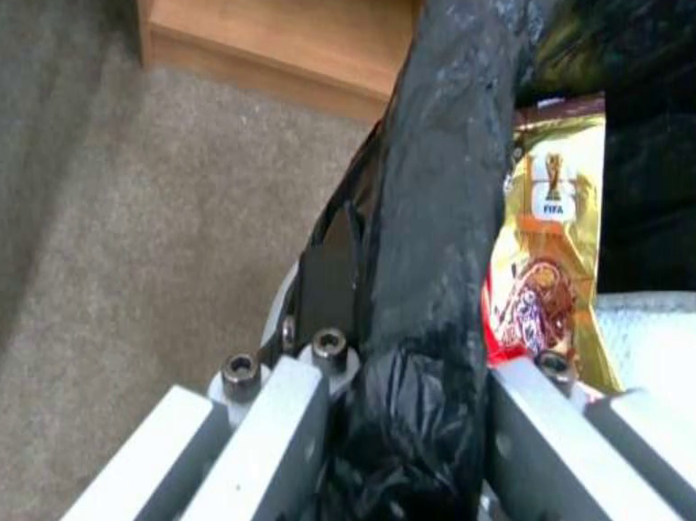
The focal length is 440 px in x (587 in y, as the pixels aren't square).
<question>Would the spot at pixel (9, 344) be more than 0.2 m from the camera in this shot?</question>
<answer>Yep</answer>
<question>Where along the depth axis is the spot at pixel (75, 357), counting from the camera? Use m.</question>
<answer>0.458 m</answer>
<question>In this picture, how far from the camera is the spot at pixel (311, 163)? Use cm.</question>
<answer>62.9 cm</answer>
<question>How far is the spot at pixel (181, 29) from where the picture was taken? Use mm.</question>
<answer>551 mm</answer>
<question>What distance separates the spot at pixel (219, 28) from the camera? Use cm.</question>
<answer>56.9 cm</answer>
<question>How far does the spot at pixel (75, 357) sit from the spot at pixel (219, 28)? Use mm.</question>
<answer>351 mm</answer>
